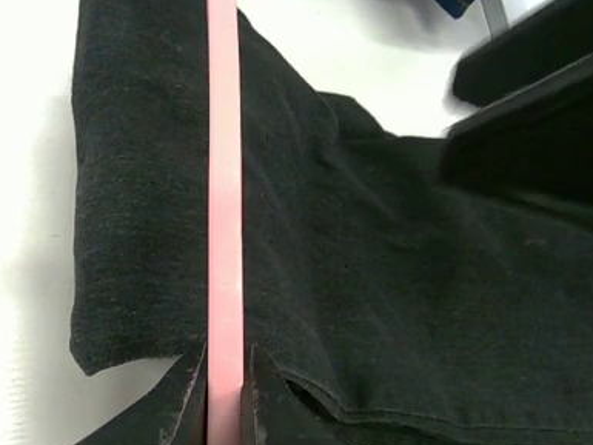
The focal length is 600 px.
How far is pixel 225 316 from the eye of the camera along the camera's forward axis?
0.115m

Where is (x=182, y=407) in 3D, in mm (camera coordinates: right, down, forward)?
(-19, 31, 98)

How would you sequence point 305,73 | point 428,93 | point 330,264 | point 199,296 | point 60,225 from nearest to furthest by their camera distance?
point 199,296
point 60,225
point 330,264
point 305,73
point 428,93

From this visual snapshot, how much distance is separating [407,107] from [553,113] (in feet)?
1.113

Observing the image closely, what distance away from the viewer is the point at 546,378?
0.357m

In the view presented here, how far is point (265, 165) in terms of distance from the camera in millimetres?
289

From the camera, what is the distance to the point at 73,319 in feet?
0.563

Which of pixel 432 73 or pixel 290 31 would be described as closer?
pixel 290 31

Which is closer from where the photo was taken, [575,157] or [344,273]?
[575,157]

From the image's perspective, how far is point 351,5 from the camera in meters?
0.470

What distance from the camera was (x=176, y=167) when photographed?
202 mm

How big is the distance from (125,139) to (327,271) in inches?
5.81

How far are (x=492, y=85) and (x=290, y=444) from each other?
111 mm

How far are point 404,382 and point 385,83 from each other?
0.230 meters

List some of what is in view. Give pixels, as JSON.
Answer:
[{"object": "pink hanger", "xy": [219, 142]}]

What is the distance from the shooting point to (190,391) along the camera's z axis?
107mm

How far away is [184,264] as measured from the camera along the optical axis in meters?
0.185

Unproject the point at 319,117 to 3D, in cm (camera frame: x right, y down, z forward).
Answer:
(1.3, -6.0, 35.8)
